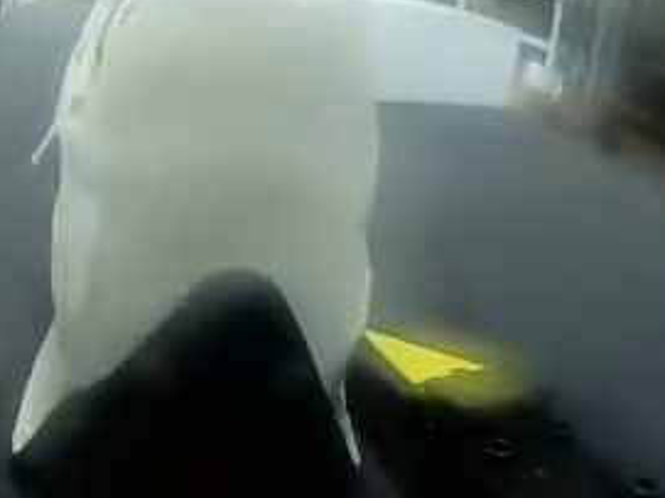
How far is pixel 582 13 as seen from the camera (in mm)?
2943

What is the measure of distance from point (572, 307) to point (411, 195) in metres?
0.12

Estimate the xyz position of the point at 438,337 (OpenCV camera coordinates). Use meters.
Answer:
(0.043, 0.035, 0.200)

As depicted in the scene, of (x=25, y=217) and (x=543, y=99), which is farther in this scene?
(x=543, y=99)

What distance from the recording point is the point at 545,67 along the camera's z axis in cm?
323.4

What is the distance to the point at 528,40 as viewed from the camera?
338.3cm

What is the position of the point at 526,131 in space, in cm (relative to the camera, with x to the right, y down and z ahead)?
(20.8, -10.9, 50.6)

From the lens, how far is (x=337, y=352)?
0.10 m

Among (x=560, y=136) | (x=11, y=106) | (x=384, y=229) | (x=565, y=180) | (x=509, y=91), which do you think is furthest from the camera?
(x=509, y=91)

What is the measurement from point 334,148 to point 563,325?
18.7 cm

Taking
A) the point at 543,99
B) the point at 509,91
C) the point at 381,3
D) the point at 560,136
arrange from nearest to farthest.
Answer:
1. the point at 381,3
2. the point at 560,136
3. the point at 509,91
4. the point at 543,99

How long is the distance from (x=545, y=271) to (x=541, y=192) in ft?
0.38

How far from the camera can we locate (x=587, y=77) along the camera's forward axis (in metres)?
3.11

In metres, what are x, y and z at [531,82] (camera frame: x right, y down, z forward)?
(1.487, -1.080, 3.400)

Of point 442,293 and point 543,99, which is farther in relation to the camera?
point 543,99

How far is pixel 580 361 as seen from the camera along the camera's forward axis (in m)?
0.20

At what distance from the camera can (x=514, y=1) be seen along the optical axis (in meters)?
3.50

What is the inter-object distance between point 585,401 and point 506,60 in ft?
1.58

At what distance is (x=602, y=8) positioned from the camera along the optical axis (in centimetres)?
286.6

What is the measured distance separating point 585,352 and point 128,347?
0.19m

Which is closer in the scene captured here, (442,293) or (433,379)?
(433,379)

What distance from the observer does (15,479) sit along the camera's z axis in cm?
10.6

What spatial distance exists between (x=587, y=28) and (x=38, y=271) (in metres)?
3.65
